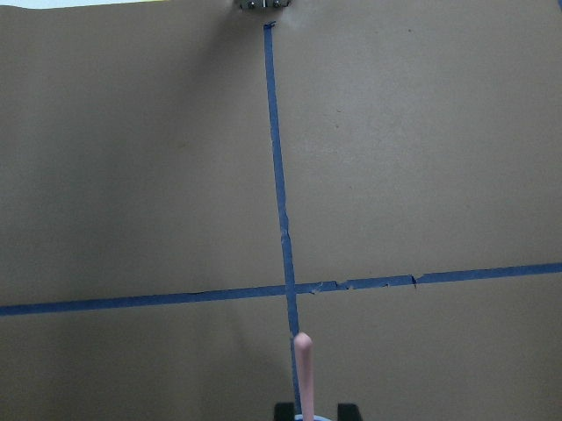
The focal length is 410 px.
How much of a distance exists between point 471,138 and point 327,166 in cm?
17.3

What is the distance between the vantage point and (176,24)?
53.3 centimetres

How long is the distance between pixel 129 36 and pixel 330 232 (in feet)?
1.20

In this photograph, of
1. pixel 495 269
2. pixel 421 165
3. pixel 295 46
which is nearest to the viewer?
pixel 495 269

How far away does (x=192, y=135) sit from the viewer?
1.561 ft

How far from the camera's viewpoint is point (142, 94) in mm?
496

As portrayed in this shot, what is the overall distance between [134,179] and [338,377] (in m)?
0.30

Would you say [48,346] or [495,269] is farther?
[495,269]

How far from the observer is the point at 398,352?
39.3cm

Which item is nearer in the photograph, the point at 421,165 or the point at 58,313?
the point at 58,313

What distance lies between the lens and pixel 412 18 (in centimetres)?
53.7

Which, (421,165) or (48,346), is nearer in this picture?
(48,346)

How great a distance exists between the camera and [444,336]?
0.40 metres

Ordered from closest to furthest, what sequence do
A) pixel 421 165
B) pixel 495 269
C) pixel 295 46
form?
pixel 495 269 < pixel 421 165 < pixel 295 46

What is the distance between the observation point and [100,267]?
422 millimetres

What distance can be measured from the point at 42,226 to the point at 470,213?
463mm

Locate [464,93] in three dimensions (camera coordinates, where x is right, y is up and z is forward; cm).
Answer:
(22.2, 14.2, 49.6)

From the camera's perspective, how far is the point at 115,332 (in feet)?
1.31

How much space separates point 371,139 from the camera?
1.555 feet

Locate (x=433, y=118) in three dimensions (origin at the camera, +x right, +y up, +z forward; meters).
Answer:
(0.180, 0.108, 0.483)

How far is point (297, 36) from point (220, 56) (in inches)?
4.04

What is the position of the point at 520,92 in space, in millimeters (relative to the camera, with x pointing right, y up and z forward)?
(292, 143, 497)

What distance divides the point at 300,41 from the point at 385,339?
1.230 feet
